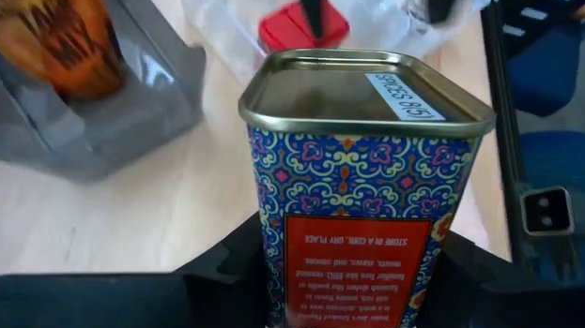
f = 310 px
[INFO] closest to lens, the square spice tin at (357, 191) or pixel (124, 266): the square spice tin at (357, 191)
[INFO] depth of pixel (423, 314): 8cm
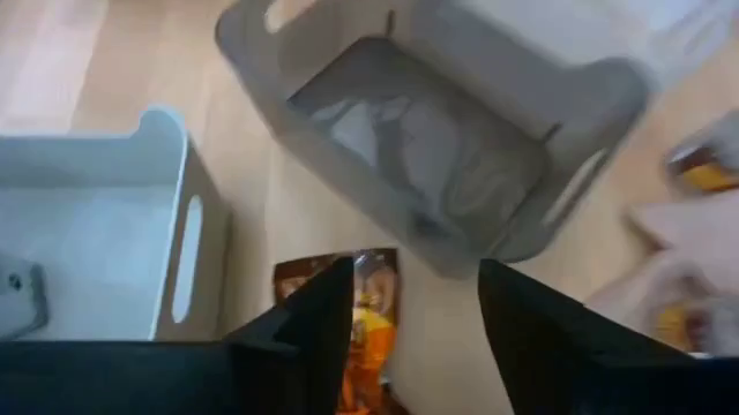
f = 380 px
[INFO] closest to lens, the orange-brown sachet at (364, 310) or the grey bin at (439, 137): the orange-brown sachet
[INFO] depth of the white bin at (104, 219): 23cm
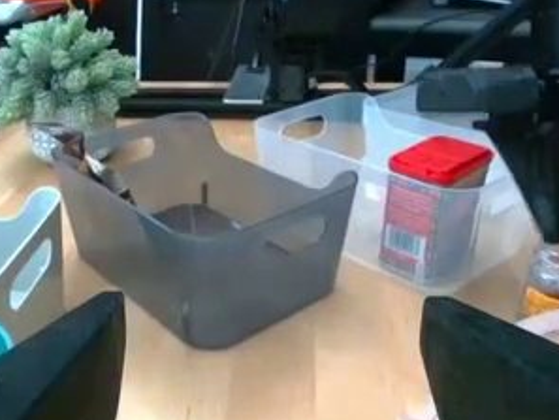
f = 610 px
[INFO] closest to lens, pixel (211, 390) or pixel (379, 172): pixel (211, 390)
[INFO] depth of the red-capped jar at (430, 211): 40cm
